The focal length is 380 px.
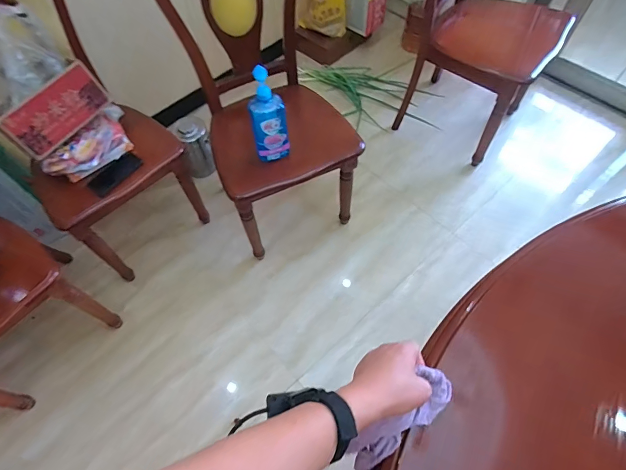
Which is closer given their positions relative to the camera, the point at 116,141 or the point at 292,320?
the point at 116,141

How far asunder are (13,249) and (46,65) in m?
0.508

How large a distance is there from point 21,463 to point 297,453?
4.160 ft

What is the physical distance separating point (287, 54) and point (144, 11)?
0.834 m

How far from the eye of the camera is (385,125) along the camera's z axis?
177.6cm

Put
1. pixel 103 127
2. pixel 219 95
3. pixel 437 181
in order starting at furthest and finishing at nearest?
1. pixel 437 181
2. pixel 219 95
3. pixel 103 127

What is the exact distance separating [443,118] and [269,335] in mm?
1267

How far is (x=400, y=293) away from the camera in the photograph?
135.5 cm

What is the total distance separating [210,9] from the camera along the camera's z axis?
3.470 feet

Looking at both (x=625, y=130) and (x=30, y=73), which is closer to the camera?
(x=30, y=73)

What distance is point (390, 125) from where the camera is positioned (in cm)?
176.9

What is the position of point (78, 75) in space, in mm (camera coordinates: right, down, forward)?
(-644, -438, 988)

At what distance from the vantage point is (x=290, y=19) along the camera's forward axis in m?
1.158

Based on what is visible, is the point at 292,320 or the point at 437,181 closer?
the point at 292,320

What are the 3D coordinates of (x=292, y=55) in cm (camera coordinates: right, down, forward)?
(-6.8, -58.9, 123.7)

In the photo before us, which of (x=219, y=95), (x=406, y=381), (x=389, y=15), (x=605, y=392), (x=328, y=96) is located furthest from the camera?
(x=389, y=15)

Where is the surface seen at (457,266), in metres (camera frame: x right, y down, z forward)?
(0.508, 0.113, 1.374)

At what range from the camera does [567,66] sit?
6.081 feet

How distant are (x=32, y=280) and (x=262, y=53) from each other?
962 mm

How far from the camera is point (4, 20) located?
87.5 centimetres

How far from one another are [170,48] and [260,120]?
3.356 ft

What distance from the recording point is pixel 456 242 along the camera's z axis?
1444 mm

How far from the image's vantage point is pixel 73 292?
1072mm
